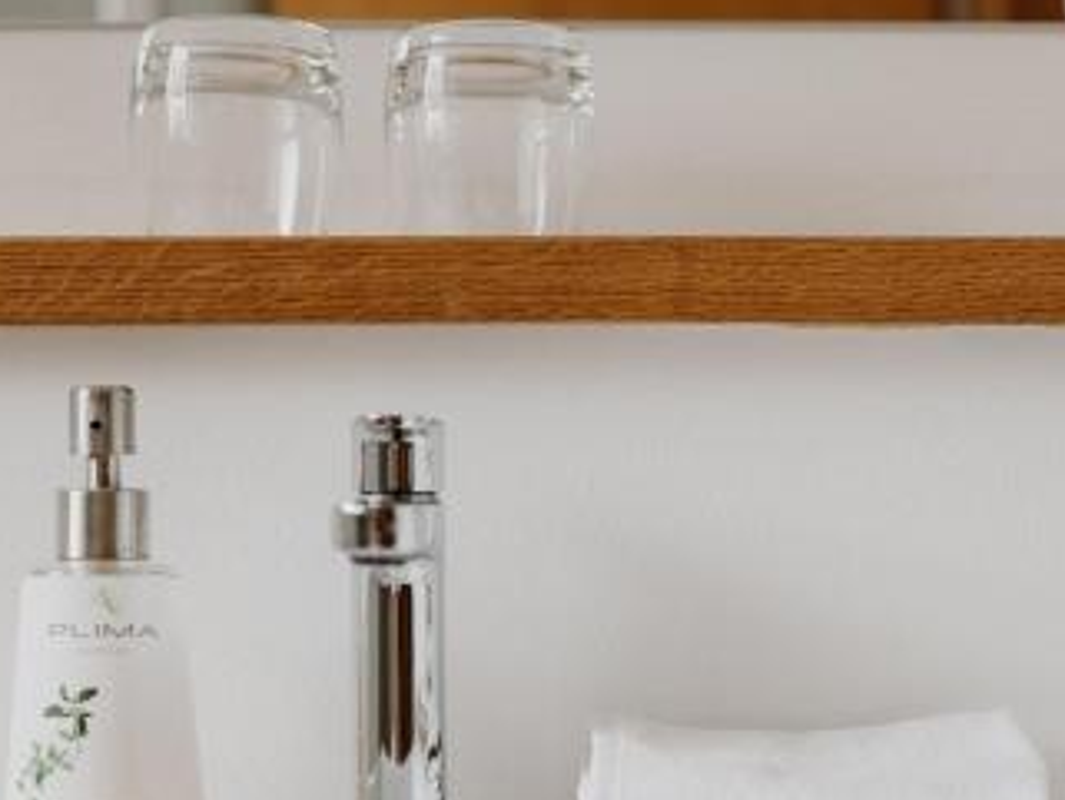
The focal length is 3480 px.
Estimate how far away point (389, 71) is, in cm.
136.2
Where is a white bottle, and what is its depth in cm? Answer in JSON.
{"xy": [101, 685], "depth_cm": 125.7}
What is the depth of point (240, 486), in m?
1.36
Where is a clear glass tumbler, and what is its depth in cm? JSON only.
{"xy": [237, 124], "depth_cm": 133.1}
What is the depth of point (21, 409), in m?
1.36
